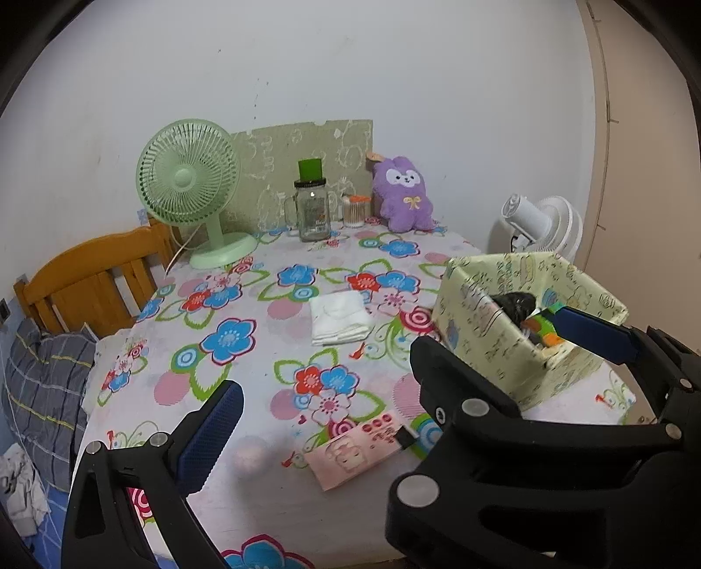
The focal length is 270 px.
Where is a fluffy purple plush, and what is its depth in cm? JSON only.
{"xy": [398, 182], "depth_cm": 60.1}
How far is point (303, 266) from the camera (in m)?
0.496
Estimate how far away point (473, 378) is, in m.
0.073
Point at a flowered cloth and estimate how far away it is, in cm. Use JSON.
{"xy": [239, 323], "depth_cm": 36.3}
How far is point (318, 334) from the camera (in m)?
0.314
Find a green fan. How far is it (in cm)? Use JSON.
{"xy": [188, 170], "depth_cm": 36.6}
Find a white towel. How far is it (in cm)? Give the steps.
Pixel: (341, 318)
Edge pixels: (312, 320), (368, 313)
Span in the image = sqrt((368 - 312)^2 + (320 - 313)^2) = 56 px
Actual span: about 7.1 cm
Distance from the camera = focal length * actual span / span in the image = 270 * 7.1 / 56 = 34.2 cm
